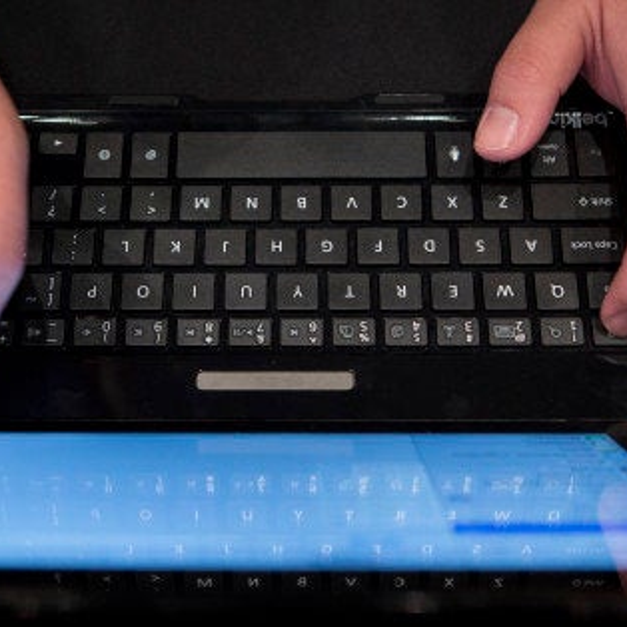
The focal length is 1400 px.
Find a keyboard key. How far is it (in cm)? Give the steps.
Location: (300, 154)
Opposite edges: (178, 154), (424, 152)
Size in the image = √((424 − 178)² + (154 − 152)²) = 246 px
True size ≈ 7.5 cm
Distance from the camera = focal length × true size / size in the image = 1400 × 7.5 / 246 = 42.7 cm
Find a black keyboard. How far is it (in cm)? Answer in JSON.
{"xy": [318, 232], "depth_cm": 41.6}
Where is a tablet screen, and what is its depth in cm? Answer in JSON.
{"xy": [270, 512], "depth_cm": 34.7}
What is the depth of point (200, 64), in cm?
47.5
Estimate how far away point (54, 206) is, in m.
0.419
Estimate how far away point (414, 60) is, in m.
0.474
